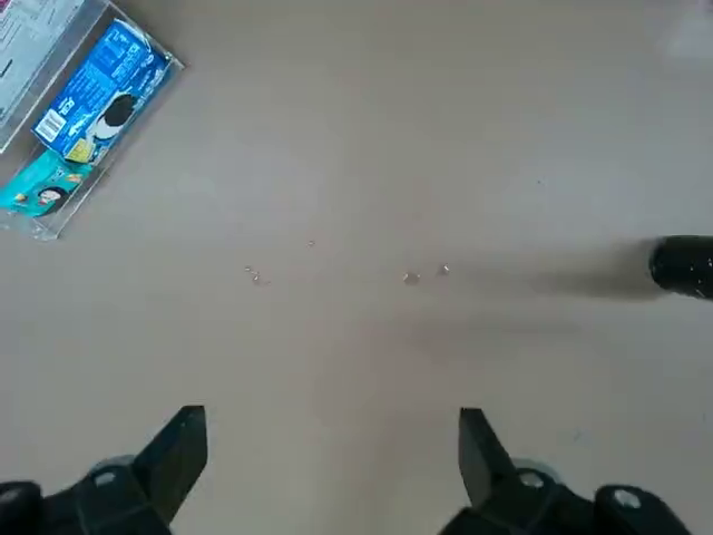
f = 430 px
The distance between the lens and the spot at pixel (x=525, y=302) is 64.6 cm.
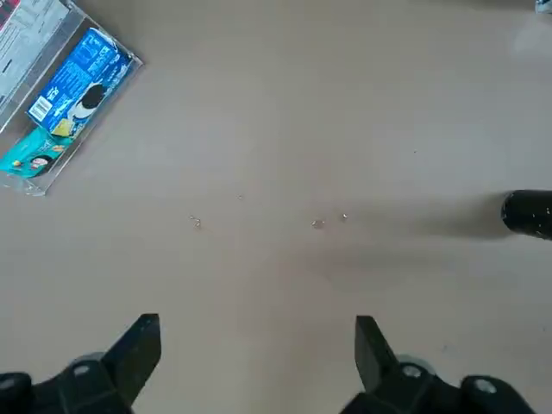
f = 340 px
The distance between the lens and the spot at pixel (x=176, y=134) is 61.6 cm.
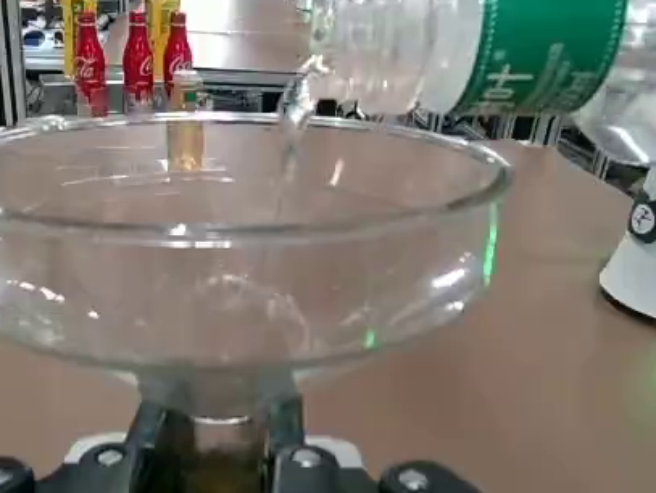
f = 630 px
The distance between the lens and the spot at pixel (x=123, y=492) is 10.0 cm.
